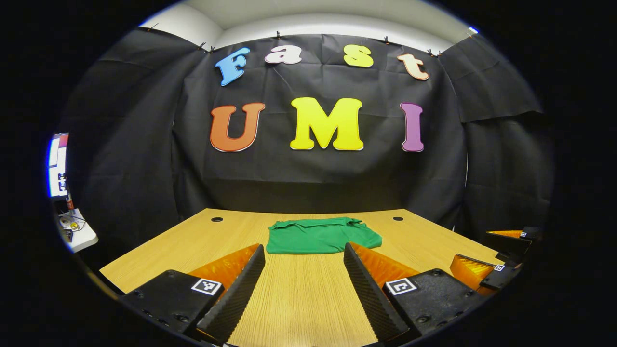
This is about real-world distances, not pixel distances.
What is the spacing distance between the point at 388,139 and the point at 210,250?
87.0cm

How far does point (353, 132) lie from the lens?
2.161 ft

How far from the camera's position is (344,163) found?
26.42 inches

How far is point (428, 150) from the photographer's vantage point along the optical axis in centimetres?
63.5

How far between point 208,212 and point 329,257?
58.9cm

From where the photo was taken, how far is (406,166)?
0.672m

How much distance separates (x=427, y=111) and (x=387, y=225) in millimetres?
760

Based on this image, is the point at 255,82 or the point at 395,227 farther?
the point at 255,82

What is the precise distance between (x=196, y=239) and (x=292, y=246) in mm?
328

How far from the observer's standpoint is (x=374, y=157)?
663 millimetres

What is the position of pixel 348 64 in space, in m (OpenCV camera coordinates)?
(0.227, -0.709, 0.625)

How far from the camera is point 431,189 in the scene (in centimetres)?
64.1

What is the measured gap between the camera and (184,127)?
573 millimetres

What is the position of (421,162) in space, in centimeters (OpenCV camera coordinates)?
(59.4, -8.3, 65.3)

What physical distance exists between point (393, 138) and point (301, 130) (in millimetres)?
446

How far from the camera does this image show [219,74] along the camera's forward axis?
610mm

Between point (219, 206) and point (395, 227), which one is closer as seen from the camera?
point (395, 227)

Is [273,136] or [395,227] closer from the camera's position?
[395,227]

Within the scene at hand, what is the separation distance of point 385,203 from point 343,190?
0.821 feet

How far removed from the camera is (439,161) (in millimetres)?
614

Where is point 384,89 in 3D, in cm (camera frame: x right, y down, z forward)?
(41.7, -53.5, 63.9)
